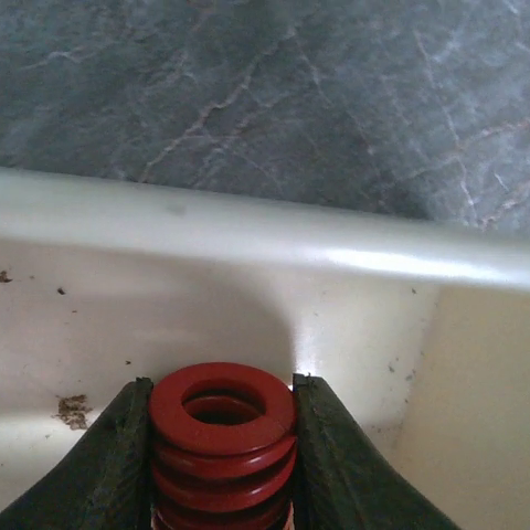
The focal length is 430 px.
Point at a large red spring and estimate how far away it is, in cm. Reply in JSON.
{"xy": [223, 416], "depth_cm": 9.8}
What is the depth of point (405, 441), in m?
0.114
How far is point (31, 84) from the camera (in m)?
0.083
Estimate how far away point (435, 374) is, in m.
0.107
